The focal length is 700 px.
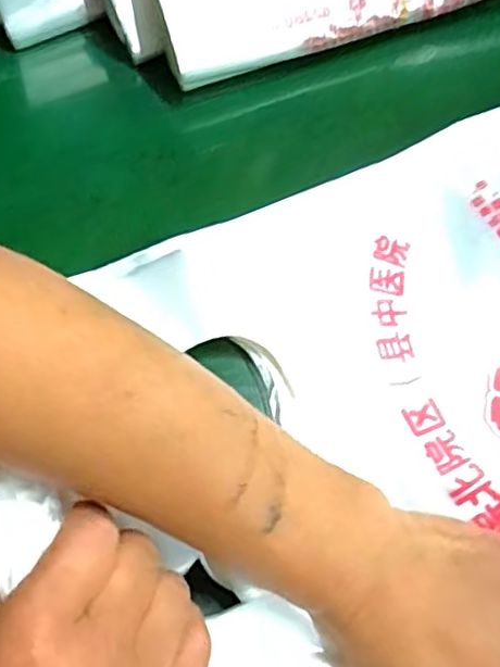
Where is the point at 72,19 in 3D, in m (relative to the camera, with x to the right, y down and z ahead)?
(-0.119, -0.210, 0.447)

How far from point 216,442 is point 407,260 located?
16.7 centimetres

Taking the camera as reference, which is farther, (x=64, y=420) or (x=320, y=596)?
(x=320, y=596)

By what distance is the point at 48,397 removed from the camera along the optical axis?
0.717ft

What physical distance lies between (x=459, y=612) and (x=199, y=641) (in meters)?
0.10

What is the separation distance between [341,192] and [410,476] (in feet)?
0.51

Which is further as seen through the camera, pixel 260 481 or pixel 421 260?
pixel 421 260

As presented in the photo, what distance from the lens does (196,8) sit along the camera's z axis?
0.40 m

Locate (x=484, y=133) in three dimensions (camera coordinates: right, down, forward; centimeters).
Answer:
(12.8, -11.0, 38.2)

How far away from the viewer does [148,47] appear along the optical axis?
1.428 ft

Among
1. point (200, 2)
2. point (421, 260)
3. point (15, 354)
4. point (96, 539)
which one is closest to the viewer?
point (15, 354)

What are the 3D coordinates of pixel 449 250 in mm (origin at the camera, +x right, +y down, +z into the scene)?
(102, -43, 365)

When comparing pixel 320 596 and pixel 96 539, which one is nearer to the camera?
pixel 96 539

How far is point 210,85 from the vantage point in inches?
16.71

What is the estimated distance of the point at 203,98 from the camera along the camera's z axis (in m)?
0.43

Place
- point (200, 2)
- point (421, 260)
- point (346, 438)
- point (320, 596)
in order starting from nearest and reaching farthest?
1. point (320, 596)
2. point (346, 438)
3. point (421, 260)
4. point (200, 2)

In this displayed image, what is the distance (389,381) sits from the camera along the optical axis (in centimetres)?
34.0

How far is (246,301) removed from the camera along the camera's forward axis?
351 mm

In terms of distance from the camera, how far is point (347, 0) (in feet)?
1.38

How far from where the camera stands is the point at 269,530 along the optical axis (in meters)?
0.26

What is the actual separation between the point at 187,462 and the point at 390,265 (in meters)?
0.17

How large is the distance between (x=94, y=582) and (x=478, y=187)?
0.878 ft

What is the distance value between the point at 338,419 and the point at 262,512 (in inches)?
3.53
